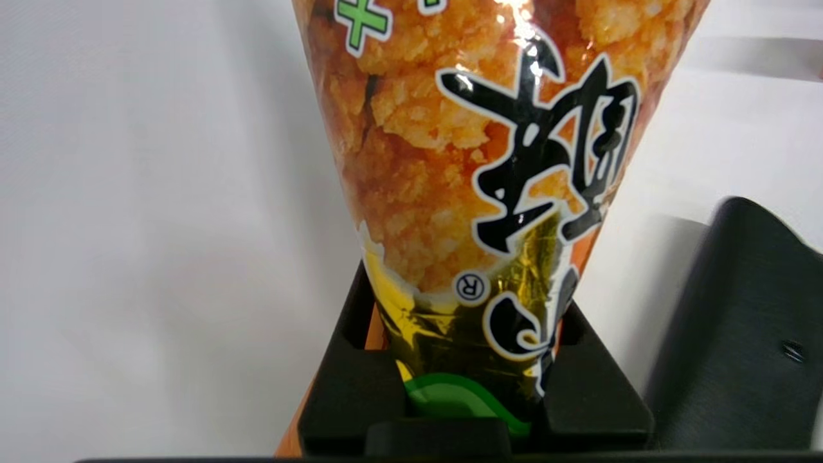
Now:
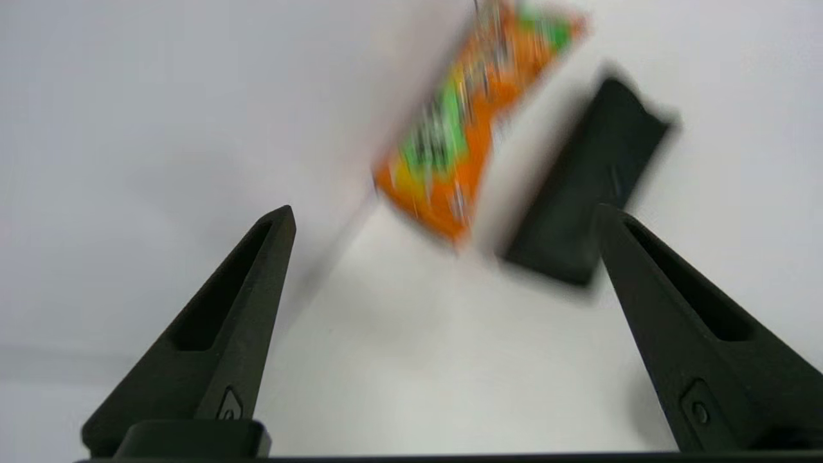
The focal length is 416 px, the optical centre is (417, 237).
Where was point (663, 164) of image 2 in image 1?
out of view
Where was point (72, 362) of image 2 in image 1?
out of view
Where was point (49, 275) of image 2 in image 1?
out of view
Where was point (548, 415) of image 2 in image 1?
out of view
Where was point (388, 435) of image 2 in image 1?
out of view
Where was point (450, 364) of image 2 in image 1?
out of view
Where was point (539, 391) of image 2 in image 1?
out of view
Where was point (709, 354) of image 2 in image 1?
on the gripper
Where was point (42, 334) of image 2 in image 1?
out of view
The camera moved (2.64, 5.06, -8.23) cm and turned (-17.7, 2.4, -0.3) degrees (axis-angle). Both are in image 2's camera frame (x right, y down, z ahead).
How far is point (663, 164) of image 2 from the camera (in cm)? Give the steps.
Match in image 1: out of view, so can't triangulate
Estimated depth ≈ 32.0 cm
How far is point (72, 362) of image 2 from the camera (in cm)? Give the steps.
Match in image 1: out of view, so can't triangulate
Estimated depth ≈ 28.5 cm
